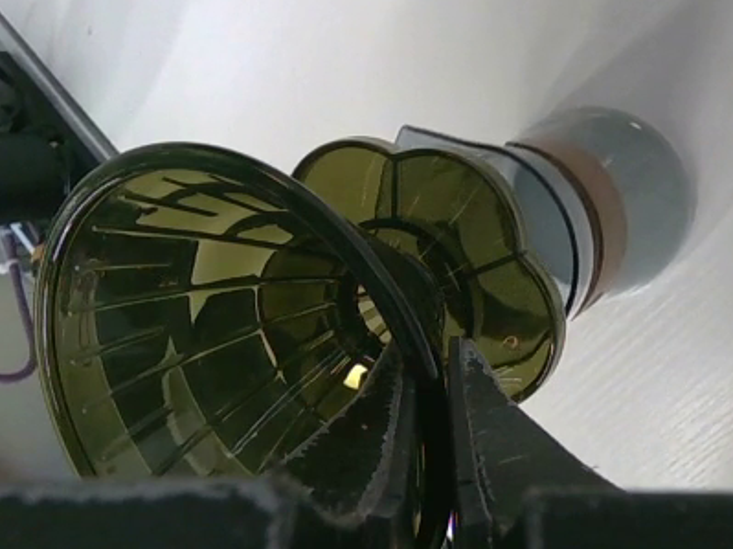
Prompt: From where the camera is, is the spot at pixel column 704, row 153 the more distant one compared to the spot at pixel column 487, row 463? Yes or no?
Response: Yes

Prompt: Looking at this photo, what's the depth of the spot at pixel column 372, row 54?
Response: 37.7 cm

Prompt: Which is more close to camera, the spot at pixel column 430, row 6 or the spot at pixel column 548, row 202?
Response: The spot at pixel column 548, row 202

Prompt: How far off is the spot at pixel column 419, row 171 from whoever took this picture?
Response: 18.1 cm

Prompt: If I'm looking through this camera, how far away is the spot at pixel column 232, row 235?
Response: 18.3 cm

